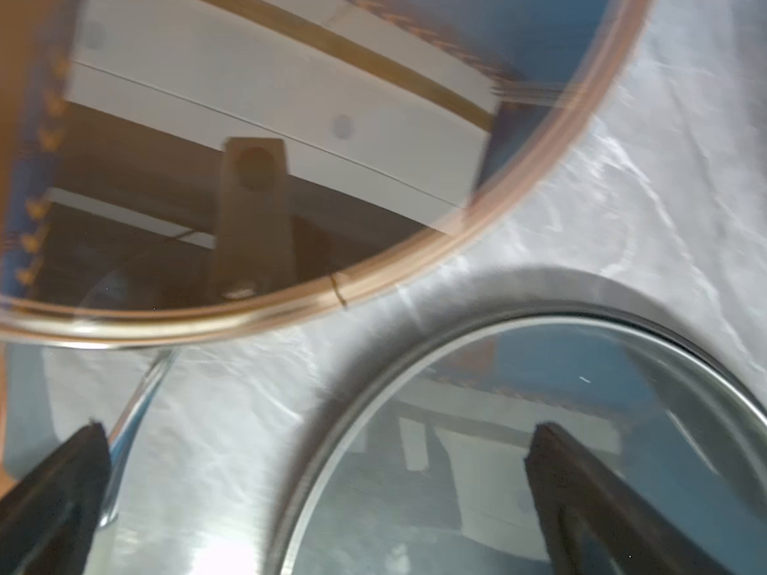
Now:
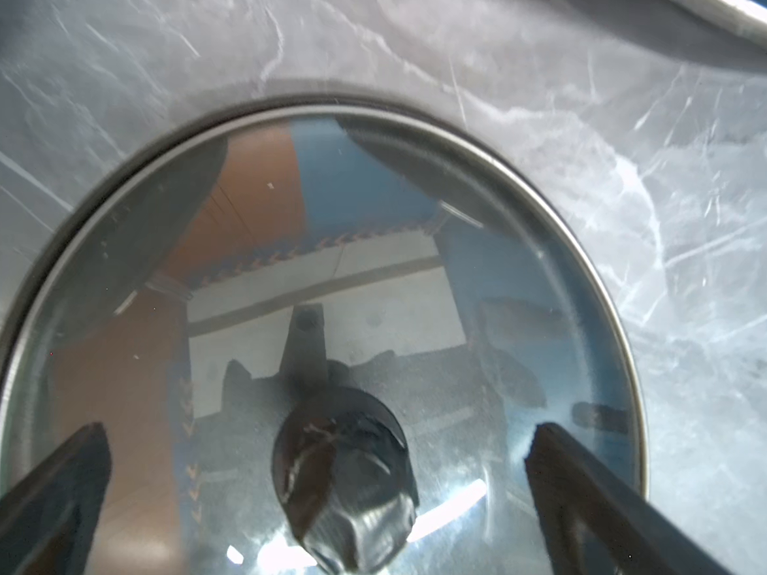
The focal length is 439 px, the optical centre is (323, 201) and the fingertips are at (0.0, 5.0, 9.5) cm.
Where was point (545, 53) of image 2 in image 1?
out of view
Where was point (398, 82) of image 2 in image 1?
[716, 337]
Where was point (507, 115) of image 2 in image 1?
out of view
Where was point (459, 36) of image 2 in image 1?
out of view
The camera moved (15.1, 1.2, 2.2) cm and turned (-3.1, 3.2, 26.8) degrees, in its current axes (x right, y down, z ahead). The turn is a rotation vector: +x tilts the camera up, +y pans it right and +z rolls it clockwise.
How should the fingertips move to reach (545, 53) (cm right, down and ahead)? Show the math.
In image 1: out of view, so can't triangulate
Depth by eye ≈ 21.4 cm
Right of the camera ≈ 10.9 cm
Down from the camera ≈ -6.8 cm
From the fingertips = (right, down, depth) - fingertips = (10.9, -6.8, 21.4) - (0.0, 5.0, 9.5) = (10.9, -11.8, 11.9) cm
Between the fingers? no
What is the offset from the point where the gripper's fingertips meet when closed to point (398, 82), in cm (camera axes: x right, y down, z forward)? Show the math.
In image 1: (716, 337)
Lens distortion: small
Without the rotation = (716, 337) rotated by (3.1, -3.2, -26.8) degrees = (686, 131)
Parallax in x = 686 - 398 = 288 px
Pixels from centre = 686 - 323 = 363 px
Depth = (focal length · move right - pixels from centre · move ahead) / parallax = (439 · 15.1 - 363 · 2.2) / 288 = (6628.9 - 798.6) / 288 = 5830.3 / 288 = 20.2 cm
Right of the camera ≈ 3.5 cm
Down from the camera ≈ -5.1 cm
From the fingertips = (right, down, depth) - fingertips = (3.5, -5.1, 20.2) - (0.0, 5.0, 9.5) = (3.5, -10.1, 10.7) cm
Between the fingers? no
